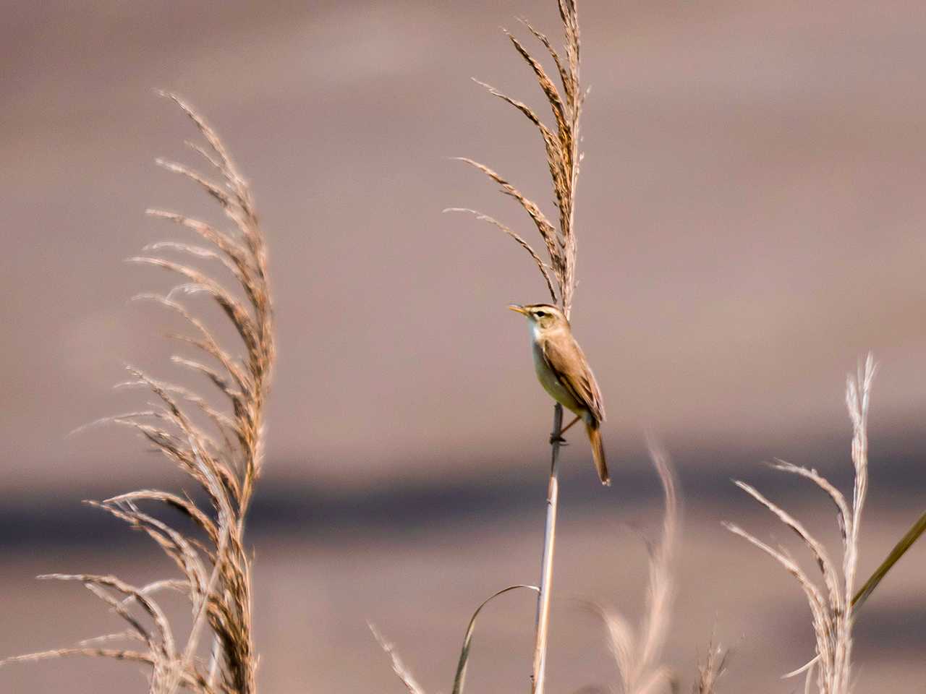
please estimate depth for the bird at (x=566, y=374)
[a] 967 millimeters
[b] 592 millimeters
[a] 967 millimeters
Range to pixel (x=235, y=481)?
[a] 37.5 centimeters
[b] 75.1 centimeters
[b] 75.1 centimeters
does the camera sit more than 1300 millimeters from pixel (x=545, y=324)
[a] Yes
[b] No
[b] No
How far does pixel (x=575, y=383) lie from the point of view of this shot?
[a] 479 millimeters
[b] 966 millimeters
[b] 966 millimeters
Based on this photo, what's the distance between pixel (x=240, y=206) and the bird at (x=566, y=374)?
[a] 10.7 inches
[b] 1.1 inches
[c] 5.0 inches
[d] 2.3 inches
[a] 10.7 inches
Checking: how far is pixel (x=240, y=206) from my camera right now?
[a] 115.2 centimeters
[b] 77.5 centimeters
[b] 77.5 centimeters
